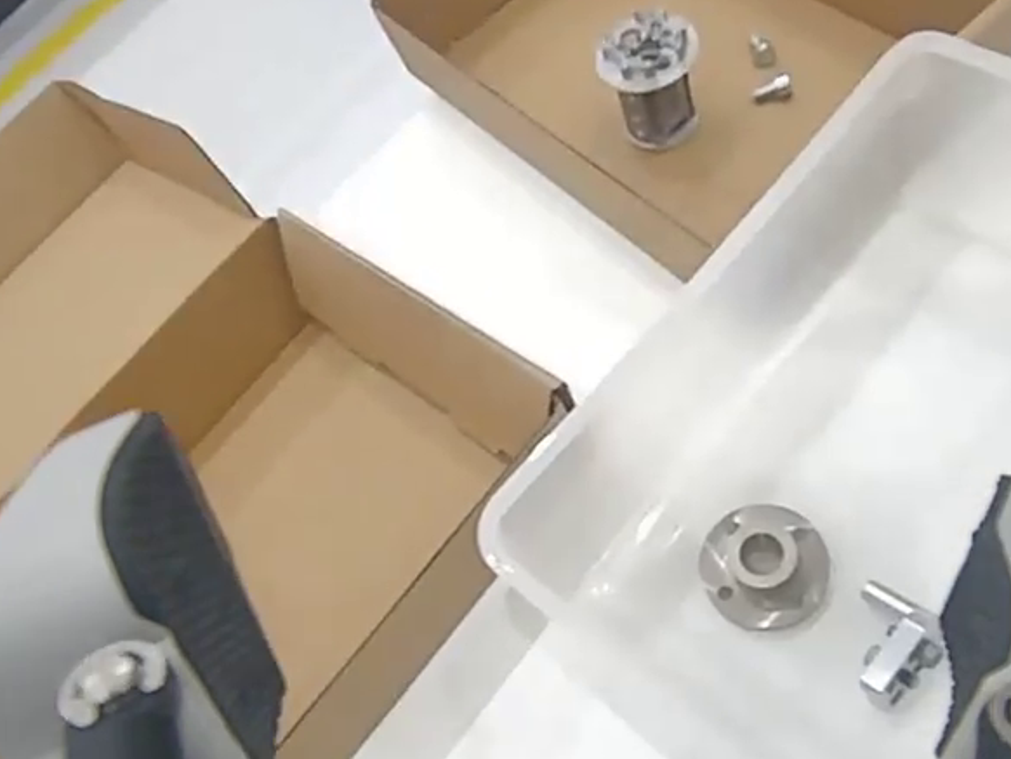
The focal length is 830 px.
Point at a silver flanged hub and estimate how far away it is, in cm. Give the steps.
Position in the image: (766, 570)
Opposite edges: (701, 573), (828, 560)
Apparent size = sqrt((828 - 701)^2 + (573 - 560)^2) = 128 px
True size ≈ 5.5 cm
Depth = focal length * true size / apparent size = 830 * 5.5 / 128 = 35.7 cm
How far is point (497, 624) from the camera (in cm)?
38.4
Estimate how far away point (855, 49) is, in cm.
47.1
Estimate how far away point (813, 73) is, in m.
0.47
